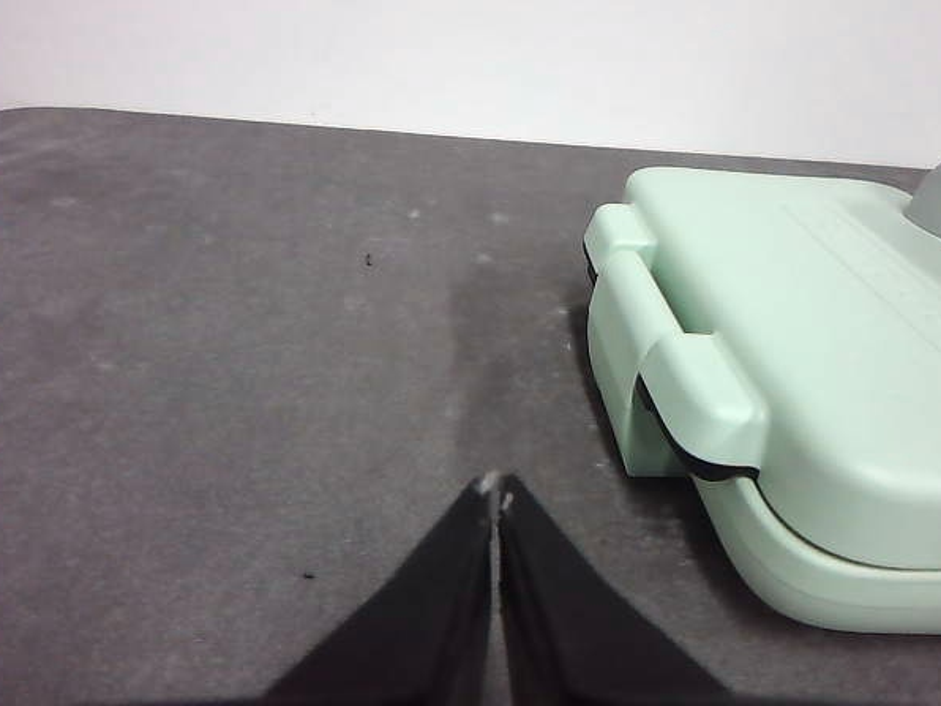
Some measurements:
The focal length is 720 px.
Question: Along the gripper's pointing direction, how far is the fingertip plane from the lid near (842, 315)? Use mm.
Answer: 146 mm.

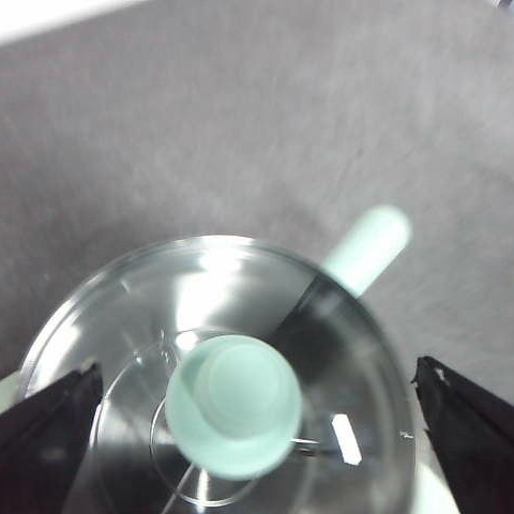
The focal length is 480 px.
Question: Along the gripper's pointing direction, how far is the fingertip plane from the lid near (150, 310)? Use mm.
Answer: 99 mm.

